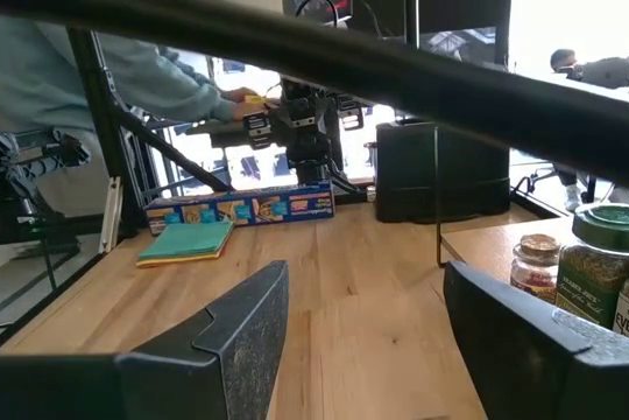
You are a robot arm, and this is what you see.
Looking at this frame, how far are the fingertips from the green-lidded jar seen at 599,263, in millimetres? Answer: Around 178 millimetres
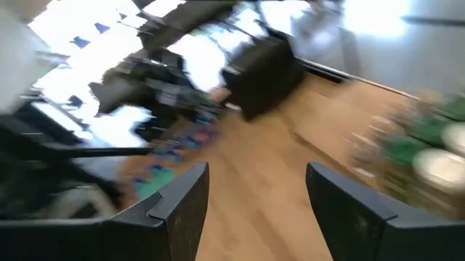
Looking at this frame, how far are the fingertips from the green-lidded spice jar seen at 438,189, in millimetres? Answer: Around 274 millimetres
